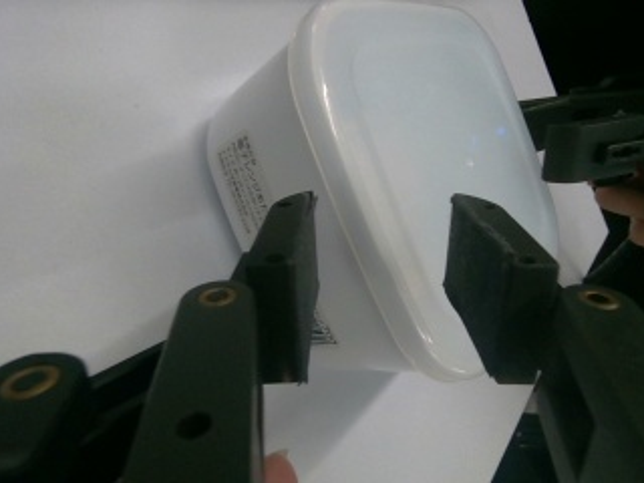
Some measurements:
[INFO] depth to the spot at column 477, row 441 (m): 0.225
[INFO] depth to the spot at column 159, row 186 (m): 0.141
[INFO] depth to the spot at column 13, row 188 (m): 0.115
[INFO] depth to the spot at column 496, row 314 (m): 0.077
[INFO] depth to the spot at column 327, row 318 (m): 0.128
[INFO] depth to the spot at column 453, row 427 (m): 0.214
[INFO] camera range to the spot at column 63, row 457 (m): 0.054
